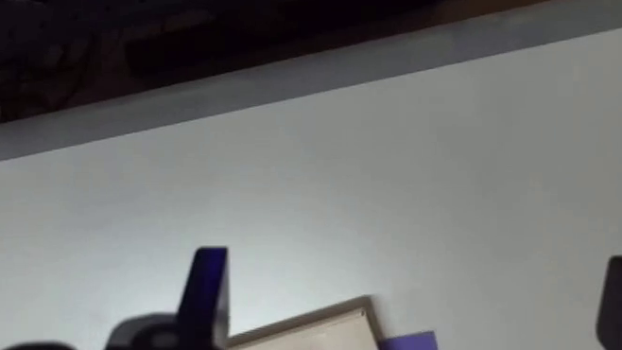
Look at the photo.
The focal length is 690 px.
The range from the camera to the wooden tray @ 341,349 is 24 in.
Point 178,191 has a depth from the camera of 25 in.
The camera depth at point 53,171 is 25 in.
The estimated depth of point 164,292 from the camera is 25 in.
A straight line from point 178,191 to the wooden tray @ 341,349 would be 8 in long.
Along the camera's viewing axis, point 550,36 is 23 in out.
Point 550,36 and point 325,138 sit about 8 in from each other.
